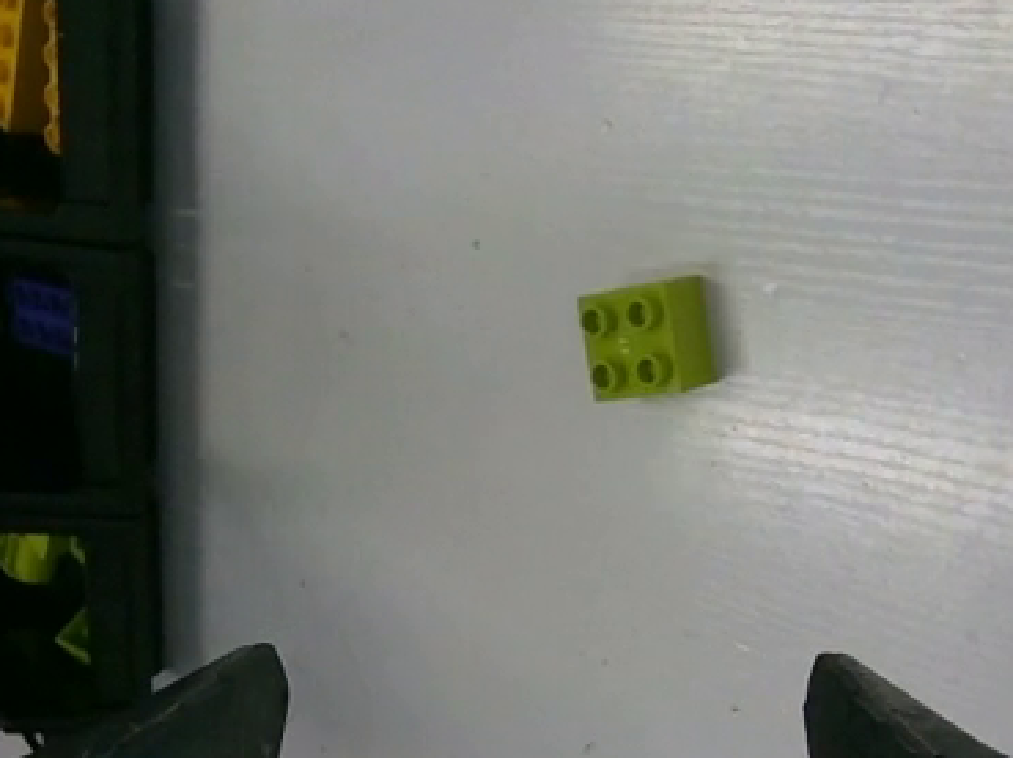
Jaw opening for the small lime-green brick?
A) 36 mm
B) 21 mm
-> A
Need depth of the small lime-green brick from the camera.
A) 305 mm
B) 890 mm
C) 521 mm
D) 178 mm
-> A
